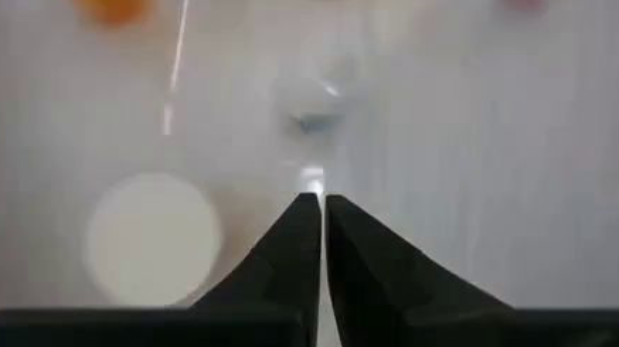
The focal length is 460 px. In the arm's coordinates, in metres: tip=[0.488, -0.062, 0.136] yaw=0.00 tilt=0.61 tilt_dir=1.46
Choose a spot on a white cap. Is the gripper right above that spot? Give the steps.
White cap: pixel (153, 238)
Going straight down, the gripper lands at: (285, 234)
Offset right in the picture ≈ -0.050 m
Offset up in the picture ≈ -0.005 m
Picture right, in the arm's axes = (cos(yaw), sin(yaw)) = (cos(0.00), sin(0.00)) = (1.000, 0.000)
Picture up, in the arm's axes = (-sin(yaw), cos(yaw)) = (0.000, 1.000)
Move = offset right × picture right + offset up × picture up = -0.050 × (1.000, 0.000) + (-0.005) × (0.000, 1.000) = (-0.050, -0.005) m
New position = tip + move = (0.488, -0.062) + (-0.050, -0.005) = (0.438, -0.067) m
Distance to move = √((-0.050)² + (-0.005)²) = 0.050 m
Lined up (within 0.02 m)? 0.050 ≥ 0.02, so no
